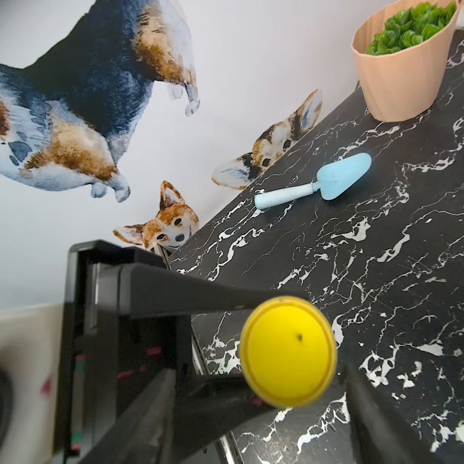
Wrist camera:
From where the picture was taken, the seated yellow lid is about 4 inches away.
